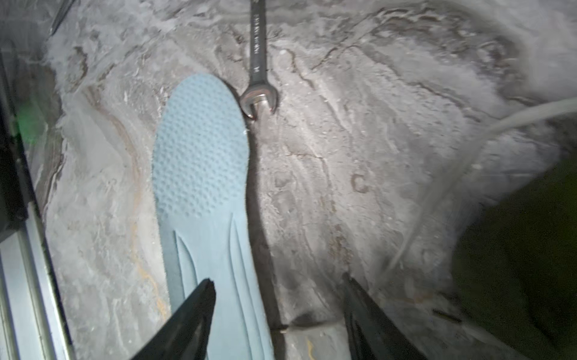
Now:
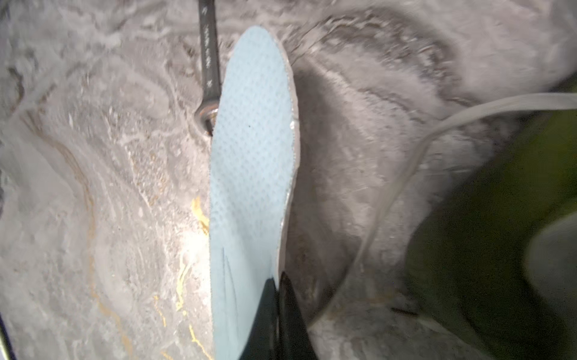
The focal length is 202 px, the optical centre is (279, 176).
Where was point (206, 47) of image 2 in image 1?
[256, 34]
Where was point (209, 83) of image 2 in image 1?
[256, 69]
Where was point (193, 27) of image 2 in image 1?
[243, 16]
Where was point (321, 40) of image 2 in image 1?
[371, 32]
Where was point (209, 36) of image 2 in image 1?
[259, 24]
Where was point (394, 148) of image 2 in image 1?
[444, 145]
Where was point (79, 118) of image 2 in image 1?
[133, 96]
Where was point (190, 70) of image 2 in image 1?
[238, 56]
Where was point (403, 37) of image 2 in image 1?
[461, 31]
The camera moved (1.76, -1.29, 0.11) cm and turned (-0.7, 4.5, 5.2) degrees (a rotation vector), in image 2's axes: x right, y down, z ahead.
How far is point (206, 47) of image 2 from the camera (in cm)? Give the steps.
Same point in image 1: (256, 34)
Lens distortion: small, but non-square pixels can throw off triangulation
Estimated depth ≈ 17.6 cm
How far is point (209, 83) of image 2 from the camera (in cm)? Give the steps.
Same point in image 1: (256, 69)
Lens distortion: small, but non-square pixels can throw off triangulation
Estimated depth ≈ 17.0 cm
